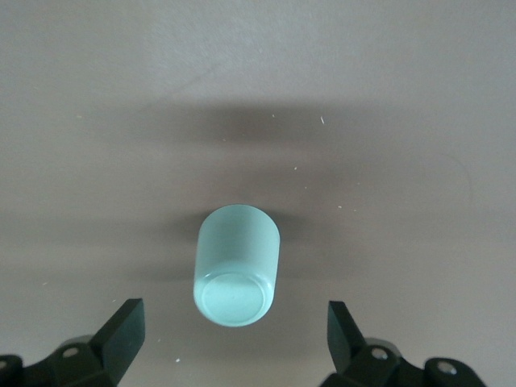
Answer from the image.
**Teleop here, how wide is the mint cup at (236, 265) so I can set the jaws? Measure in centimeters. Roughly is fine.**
Around 6cm

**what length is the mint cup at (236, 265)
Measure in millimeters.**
Around 102mm

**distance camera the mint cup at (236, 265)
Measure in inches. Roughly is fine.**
Around 8in

